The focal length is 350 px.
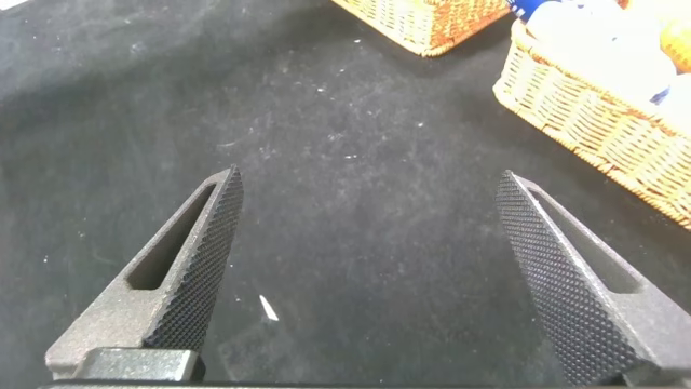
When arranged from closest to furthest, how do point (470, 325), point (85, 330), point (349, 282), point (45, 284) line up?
1. point (85, 330)
2. point (470, 325)
3. point (349, 282)
4. point (45, 284)

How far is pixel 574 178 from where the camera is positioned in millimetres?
281

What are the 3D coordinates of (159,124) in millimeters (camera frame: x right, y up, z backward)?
(-195, 78, -369)

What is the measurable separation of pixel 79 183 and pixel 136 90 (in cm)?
13.1

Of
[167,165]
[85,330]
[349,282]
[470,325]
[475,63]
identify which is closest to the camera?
[85,330]

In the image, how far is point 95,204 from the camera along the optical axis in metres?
0.319

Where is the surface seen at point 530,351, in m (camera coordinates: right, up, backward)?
(0.117, -0.096, -0.218)

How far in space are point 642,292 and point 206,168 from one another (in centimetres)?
32.1

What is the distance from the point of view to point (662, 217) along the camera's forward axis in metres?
0.255

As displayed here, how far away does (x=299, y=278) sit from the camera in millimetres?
261

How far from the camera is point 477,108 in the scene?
0.334 m

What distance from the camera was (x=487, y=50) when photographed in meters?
0.379

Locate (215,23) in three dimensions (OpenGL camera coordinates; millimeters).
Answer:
(-173, 237, -472)

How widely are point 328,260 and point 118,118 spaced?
0.295 meters

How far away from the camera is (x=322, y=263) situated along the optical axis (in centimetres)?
26.5

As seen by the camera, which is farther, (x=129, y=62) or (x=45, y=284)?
(x=129, y=62)

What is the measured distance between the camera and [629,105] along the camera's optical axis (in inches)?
9.28

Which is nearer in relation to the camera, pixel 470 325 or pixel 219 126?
pixel 470 325

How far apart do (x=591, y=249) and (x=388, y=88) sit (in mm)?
298

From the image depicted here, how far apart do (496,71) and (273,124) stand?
9.22 inches

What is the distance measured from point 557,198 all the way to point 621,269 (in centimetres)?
21.1

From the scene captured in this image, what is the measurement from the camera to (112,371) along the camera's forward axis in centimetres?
6.6

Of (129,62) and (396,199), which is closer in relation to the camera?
(396,199)
